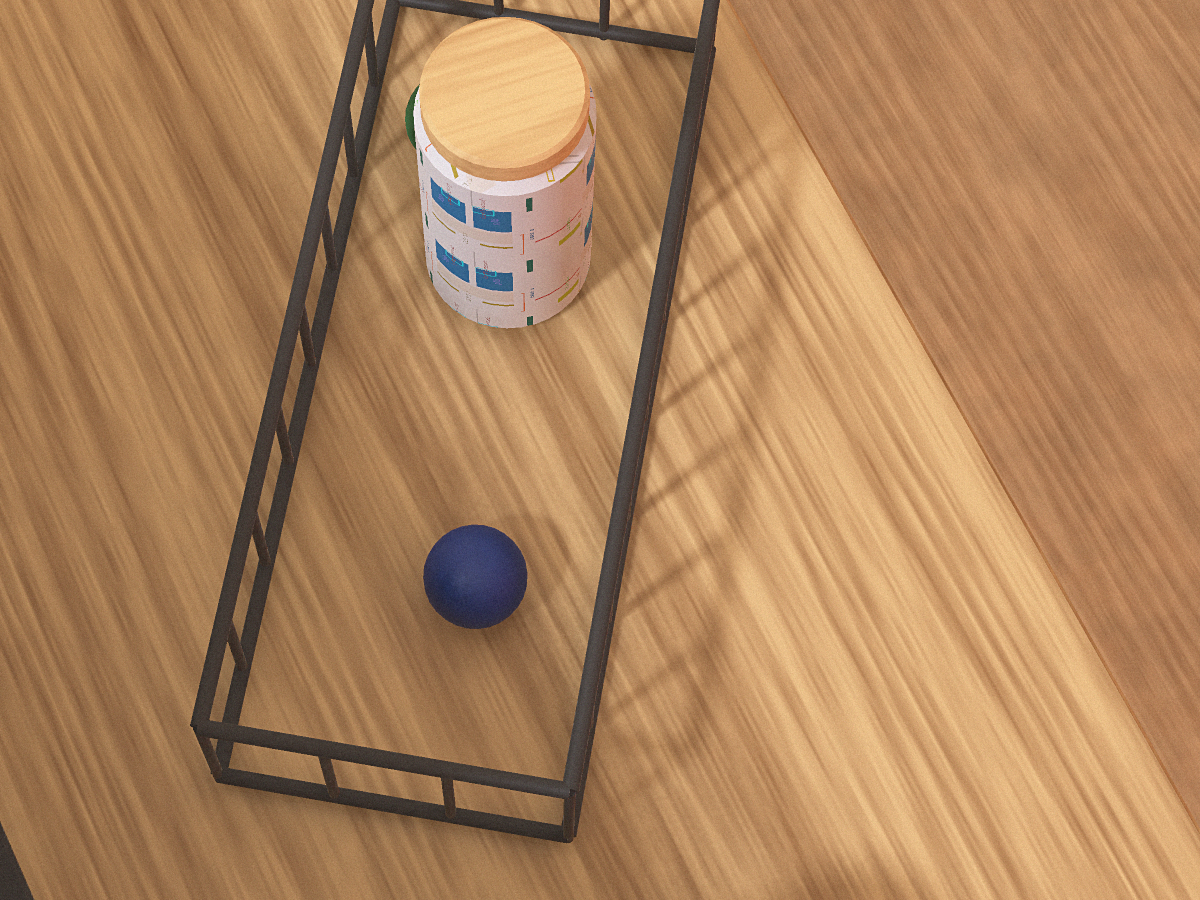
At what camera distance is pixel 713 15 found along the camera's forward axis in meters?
1.186

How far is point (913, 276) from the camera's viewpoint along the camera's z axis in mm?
2157

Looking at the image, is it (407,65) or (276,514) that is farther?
(407,65)

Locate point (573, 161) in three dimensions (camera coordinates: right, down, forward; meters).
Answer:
(-0.010, -0.112, 1.097)

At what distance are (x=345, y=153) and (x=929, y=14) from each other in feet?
3.555

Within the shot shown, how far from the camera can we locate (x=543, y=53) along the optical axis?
1.093m

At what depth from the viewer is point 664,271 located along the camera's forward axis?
1.142m

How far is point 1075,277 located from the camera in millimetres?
2159

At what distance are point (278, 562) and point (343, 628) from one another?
0.040 metres

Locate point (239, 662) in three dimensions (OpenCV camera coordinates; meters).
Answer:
(-0.146, 0.086, 1.141)

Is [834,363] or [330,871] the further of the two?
[834,363]

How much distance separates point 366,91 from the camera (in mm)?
1251

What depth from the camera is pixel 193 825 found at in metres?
1.136

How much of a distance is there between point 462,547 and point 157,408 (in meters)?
0.158

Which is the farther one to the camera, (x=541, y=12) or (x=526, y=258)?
(x=541, y=12)

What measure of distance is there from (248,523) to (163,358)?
0.139 metres

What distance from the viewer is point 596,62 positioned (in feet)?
4.153

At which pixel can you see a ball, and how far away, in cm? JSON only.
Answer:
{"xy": [475, 576], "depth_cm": 113.3}
